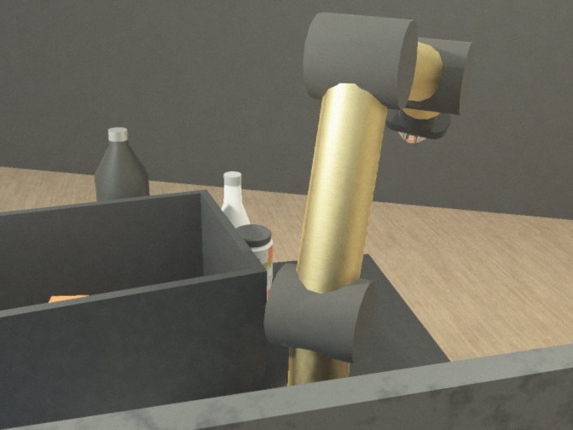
How much more distant from the viewpoint is the surface at 171,240 than the surface at 316,148?
Around 30.9 centimeters
How much more distant from the viewpoint is the surface at 76,241 than the surface at 83,337?
Around 25.2 centimeters
How much more distant from the viewpoint is the surface at 289,237 than the surface at 101,275?
Around 196.1 centimeters
Report the depth value at the surface at 382,245.
Around 291.1 centimeters
How much is the distance from the surface at 101,275 to the surface at 171,240?
Around 12.4 centimeters
